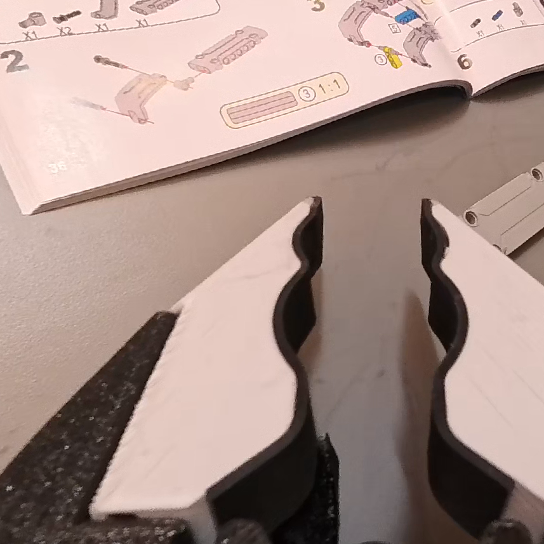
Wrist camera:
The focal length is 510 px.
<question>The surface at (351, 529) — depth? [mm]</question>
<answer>146 mm</answer>
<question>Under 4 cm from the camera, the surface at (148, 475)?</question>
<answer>no</answer>
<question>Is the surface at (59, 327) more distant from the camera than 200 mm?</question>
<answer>no</answer>
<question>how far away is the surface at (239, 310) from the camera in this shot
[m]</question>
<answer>0.097 m</answer>
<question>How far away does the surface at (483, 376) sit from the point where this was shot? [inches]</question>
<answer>3.0 in</answer>
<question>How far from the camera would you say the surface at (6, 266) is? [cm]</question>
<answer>15.2 cm</answer>
